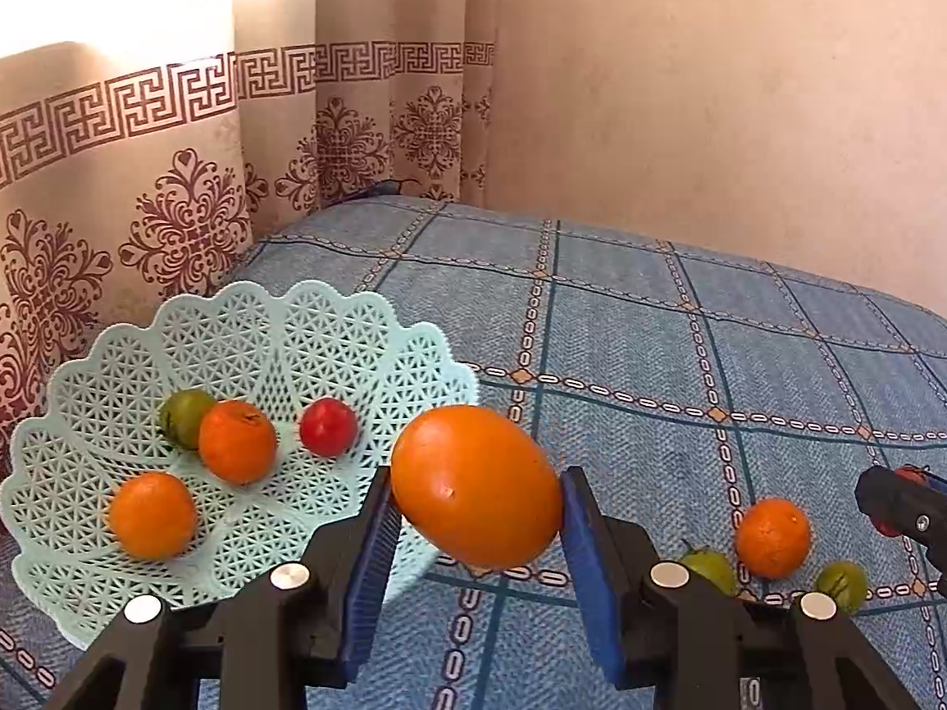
To place a cup beside the red tomato at x=328, y=426 on the side away from the smooth orange fruit at x=474, y=482, should it go right or left of the red tomato at x=328, y=426 in the image?
left
If the column index for the red tomato at x=328, y=426 were accidentally copied from the smooth orange fruit at x=474, y=482, would it be too small or too large, with columns numbered left to right?
too large
Scanning this image left to right, as in English, would you reach the large orange at x=237, y=438 after or before the centre?
before
